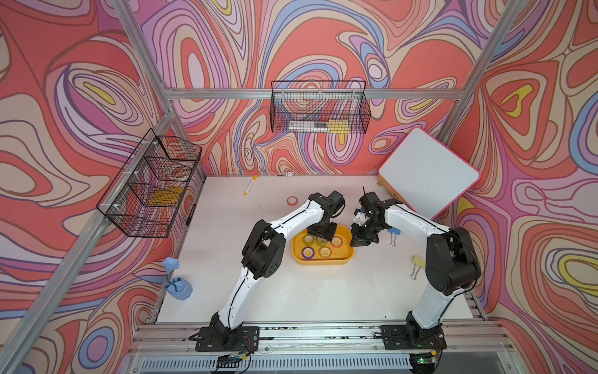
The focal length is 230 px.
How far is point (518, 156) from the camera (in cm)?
69.9
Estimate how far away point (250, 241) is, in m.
0.592
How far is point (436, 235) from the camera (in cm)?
50.7
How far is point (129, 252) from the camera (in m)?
0.753
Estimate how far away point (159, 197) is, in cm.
73.2
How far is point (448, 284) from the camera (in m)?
0.482
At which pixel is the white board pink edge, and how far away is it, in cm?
(430, 179), 96.5 cm
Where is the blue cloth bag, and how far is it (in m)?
(179, 289), 0.777 m
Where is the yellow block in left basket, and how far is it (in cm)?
(169, 196), 72.6 cm
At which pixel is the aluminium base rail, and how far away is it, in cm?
(282, 347), 73.6 cm
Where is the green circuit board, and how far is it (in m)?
(225, 360), 0.722 m
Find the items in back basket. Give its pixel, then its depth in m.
(300, 126), 0.833 m
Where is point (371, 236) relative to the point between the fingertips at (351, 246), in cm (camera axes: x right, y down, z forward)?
4.5, -5.7, -10.3
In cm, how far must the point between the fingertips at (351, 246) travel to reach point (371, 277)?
13.7
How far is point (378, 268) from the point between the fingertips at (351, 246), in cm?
13.9
